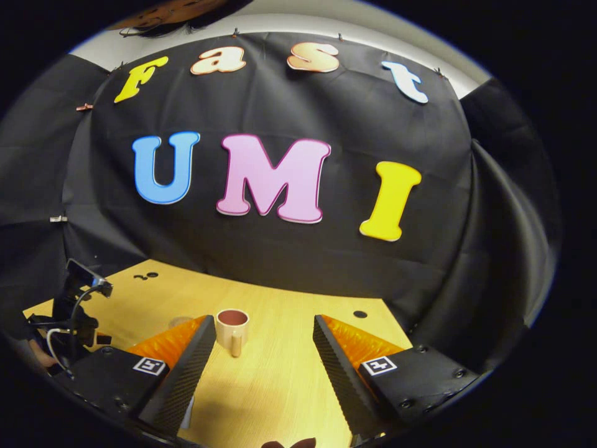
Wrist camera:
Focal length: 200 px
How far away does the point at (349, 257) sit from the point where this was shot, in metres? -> 0.699 m from the camera.
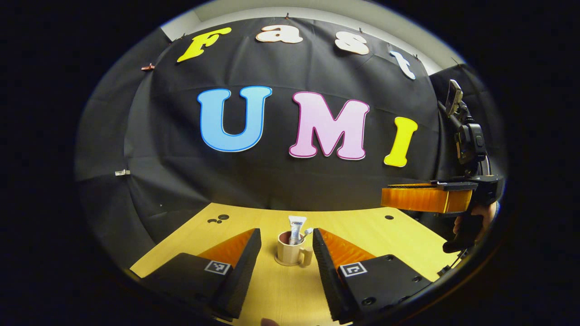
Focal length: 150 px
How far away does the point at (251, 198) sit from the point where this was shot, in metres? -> 0.700 m from the camera.
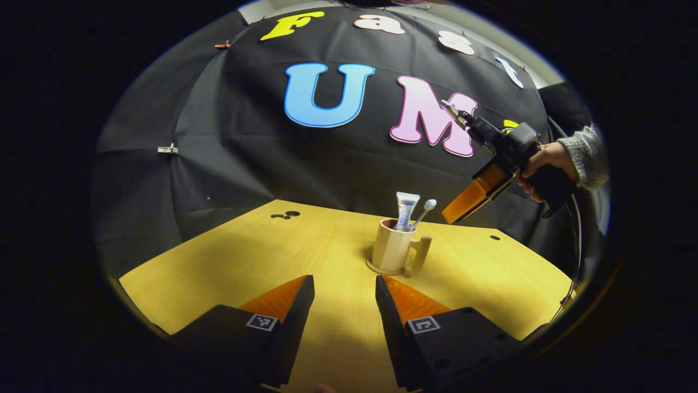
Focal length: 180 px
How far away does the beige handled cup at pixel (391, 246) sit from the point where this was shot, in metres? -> 0.324 m from the camera.
